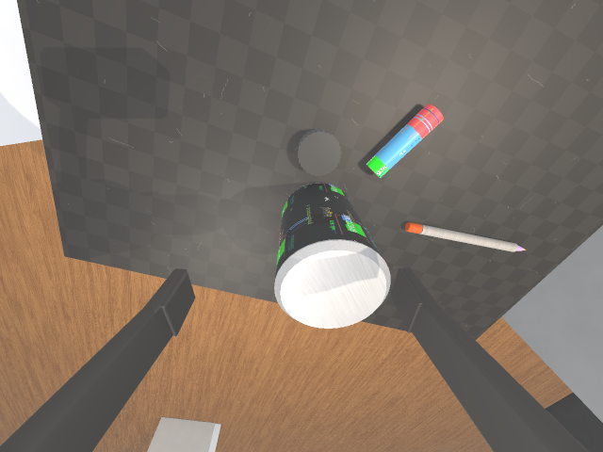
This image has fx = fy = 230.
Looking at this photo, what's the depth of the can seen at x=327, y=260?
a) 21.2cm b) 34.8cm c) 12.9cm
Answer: c
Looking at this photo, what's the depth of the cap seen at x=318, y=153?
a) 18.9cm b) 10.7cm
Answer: a
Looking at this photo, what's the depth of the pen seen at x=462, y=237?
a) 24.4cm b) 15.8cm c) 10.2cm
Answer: a
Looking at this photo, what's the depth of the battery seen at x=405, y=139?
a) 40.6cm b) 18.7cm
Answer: b
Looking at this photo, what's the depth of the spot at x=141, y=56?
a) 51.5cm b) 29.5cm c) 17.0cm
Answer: c
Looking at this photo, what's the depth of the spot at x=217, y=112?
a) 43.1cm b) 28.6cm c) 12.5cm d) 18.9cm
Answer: d
